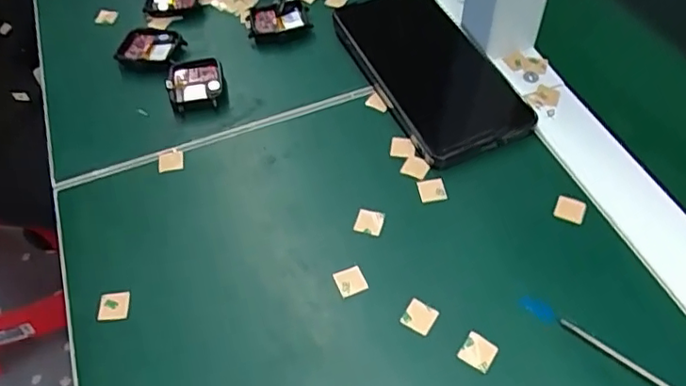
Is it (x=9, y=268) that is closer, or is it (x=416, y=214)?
(x=416, y=214)

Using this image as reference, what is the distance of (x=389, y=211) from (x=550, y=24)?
0.612 ft

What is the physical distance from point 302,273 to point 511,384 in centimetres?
12.0

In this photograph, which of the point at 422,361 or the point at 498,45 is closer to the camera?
the point at 422,361

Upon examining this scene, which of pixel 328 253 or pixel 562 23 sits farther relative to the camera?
pixel 562 23

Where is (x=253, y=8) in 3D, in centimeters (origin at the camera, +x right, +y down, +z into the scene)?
(-7.1, -14.6, 46.0)

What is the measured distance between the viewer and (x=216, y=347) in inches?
11.83

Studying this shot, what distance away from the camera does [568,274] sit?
1.023 ft

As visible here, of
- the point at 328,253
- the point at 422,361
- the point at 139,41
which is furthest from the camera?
the point at 139,41

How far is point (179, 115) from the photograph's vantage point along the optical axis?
1.312ft

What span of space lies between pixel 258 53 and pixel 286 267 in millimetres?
195

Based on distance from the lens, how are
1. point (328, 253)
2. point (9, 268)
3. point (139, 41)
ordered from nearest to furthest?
1. point (328, 253)
2. point (139, 41)
3. point (9, 268)

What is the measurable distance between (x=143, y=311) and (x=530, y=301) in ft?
0.678

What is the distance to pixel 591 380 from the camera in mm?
279

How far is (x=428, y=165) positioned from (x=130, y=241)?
0.184m

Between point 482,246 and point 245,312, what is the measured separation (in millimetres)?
137

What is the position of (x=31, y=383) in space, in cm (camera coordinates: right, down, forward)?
(-56.0, 34.3, 104.4)

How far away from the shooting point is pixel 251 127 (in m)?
0.390

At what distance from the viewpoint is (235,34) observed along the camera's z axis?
453 mm

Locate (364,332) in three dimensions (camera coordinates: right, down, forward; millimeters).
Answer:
(11, 72, 299)

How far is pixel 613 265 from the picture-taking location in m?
0.311

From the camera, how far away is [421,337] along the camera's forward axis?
29.6 centimetres

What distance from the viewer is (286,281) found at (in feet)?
1.035
